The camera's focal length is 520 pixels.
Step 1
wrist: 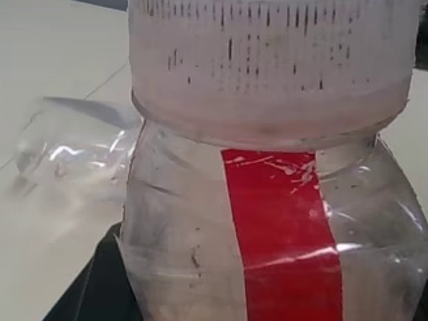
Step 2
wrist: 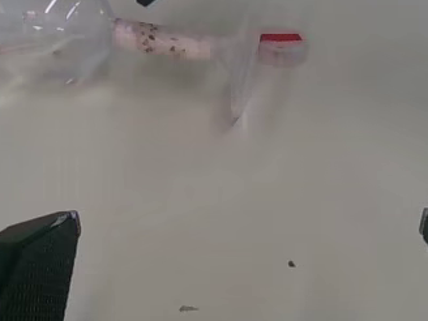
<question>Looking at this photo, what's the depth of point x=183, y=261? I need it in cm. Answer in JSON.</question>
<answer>{"estimate_cm": 19.7}</answer>
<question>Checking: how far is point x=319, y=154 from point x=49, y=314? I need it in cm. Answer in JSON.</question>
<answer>{"estimate_cm": 19.4}</answer>
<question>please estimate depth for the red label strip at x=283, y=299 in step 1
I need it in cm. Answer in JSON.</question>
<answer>{"estimate_cm": 5.9}</answer>
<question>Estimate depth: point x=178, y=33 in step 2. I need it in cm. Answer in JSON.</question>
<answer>{"estimate_cm": 27.0}</answer>
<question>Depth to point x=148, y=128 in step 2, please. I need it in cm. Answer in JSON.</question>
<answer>{"estimate_cm": 26.9}</answer>
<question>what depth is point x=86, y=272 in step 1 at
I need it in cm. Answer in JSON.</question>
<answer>{"estimate_cm": 7.3}</answer>
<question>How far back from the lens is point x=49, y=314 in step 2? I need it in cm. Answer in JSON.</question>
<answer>{"estimate_cm": 8.4}</answer>
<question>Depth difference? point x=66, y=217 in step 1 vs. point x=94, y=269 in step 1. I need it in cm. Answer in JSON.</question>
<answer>{"estimate_cm": 24.5}</answer>
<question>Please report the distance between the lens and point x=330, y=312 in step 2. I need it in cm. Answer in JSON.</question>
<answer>{"estimate_cm": 18.2}</answer>
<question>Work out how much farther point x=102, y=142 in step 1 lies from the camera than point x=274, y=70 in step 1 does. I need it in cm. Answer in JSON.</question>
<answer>{"estimate_cm": 24.7}</answer>
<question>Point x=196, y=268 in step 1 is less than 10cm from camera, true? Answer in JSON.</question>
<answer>{"estimate": true}</answer>
